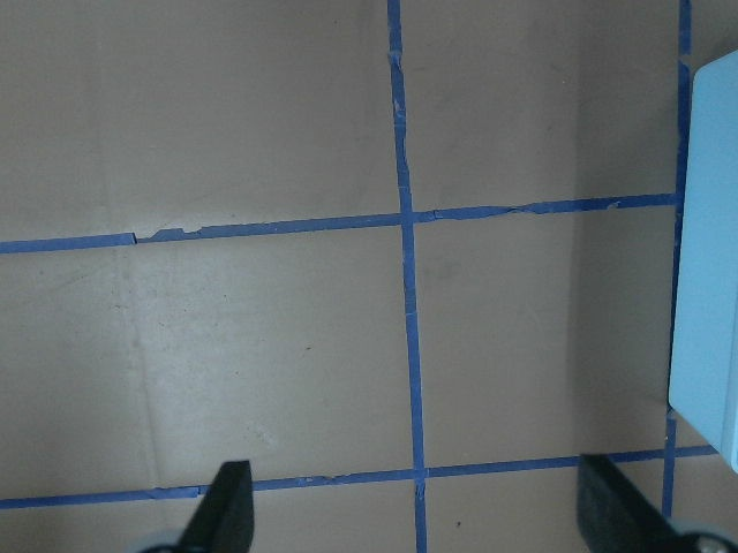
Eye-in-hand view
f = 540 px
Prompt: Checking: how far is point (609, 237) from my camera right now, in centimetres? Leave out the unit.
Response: 46.4

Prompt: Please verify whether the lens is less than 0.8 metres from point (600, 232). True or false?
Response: True

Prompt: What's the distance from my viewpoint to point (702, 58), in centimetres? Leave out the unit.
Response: 43.8

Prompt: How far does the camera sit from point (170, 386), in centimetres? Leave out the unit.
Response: 48.1

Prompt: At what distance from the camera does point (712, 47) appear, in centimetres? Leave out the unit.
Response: 43.6

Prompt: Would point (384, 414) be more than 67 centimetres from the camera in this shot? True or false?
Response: False

